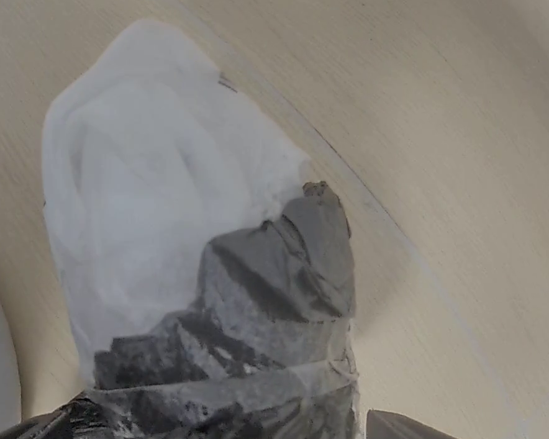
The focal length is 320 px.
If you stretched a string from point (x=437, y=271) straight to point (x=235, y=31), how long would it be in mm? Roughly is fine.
approx. 142 millimeters
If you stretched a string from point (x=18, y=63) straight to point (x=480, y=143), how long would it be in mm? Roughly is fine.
approx. 241 millimeters
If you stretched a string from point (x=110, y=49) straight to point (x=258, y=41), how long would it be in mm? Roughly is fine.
approx. 71 millimeters
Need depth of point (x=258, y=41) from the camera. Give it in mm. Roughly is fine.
approx. 144 millimeters
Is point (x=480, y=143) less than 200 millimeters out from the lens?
yes
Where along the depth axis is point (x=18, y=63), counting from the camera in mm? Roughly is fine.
approx. 133 millimeters
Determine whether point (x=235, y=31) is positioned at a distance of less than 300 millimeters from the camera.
yes
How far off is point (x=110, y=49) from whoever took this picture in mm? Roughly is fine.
approx. 136 millimeters
